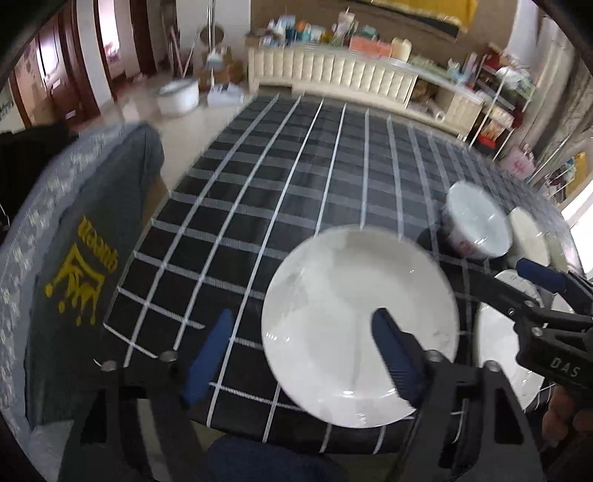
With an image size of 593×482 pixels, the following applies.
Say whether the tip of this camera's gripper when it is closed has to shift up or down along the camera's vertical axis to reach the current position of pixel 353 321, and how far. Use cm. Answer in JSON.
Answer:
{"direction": "down", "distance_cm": 3.0}

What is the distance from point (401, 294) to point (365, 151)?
0.857 ft

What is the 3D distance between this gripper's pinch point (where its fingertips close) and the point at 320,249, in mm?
90

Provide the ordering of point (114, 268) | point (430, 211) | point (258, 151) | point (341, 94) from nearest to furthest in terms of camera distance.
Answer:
1. point (430, 211)
2. point (258, 151)
3. point (114, 268)
4. point (341, 94)

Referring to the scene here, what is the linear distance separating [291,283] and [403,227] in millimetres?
173

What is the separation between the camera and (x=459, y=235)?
0.730 feet

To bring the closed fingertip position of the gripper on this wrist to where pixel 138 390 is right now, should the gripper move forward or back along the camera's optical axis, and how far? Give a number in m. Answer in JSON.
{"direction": "back", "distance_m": 0.077}

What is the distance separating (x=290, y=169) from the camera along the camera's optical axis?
31.3 cm

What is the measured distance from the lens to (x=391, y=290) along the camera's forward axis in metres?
0.206

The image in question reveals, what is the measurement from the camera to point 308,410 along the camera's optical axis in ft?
0.456

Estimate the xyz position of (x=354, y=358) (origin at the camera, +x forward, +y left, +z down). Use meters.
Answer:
(0.175, -0.046, 0.094)

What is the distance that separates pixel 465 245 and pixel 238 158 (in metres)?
0.336

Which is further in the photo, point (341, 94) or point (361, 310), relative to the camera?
point (341, 94)

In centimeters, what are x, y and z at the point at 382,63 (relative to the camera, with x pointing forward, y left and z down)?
(106.9, -55.3, -124.1)

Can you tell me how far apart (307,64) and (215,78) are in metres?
0.700

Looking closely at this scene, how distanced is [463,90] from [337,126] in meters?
1.620

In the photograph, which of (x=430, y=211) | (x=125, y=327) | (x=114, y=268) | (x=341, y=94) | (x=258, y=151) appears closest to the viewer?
(x=125, y=327)

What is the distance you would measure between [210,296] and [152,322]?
0.236 ft

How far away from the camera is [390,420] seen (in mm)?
135

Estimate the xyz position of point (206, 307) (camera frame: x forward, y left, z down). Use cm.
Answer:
(20.7, 9.2, 5.7)

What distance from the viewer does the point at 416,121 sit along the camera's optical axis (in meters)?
1.396

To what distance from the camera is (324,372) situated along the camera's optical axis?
0.167 metres

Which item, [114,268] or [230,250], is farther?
[114,268]

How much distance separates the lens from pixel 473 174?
0.374 metres

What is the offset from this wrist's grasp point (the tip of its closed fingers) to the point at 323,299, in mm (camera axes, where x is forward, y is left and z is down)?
(69, -21, 10)

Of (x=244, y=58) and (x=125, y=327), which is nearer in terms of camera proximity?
(x=125, y=327)

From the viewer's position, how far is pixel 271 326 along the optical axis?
0.567 feet
